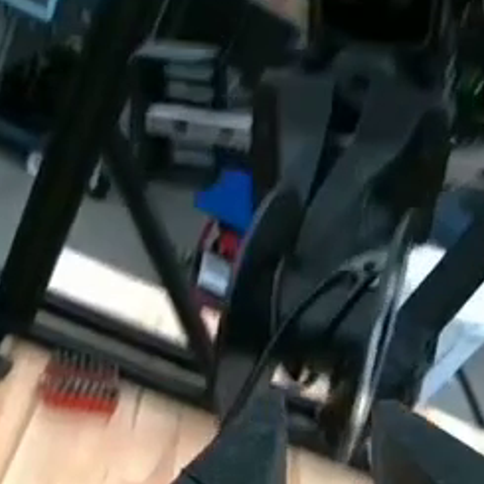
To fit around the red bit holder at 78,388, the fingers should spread 68 mm.
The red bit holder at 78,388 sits 571 mm from the camera.
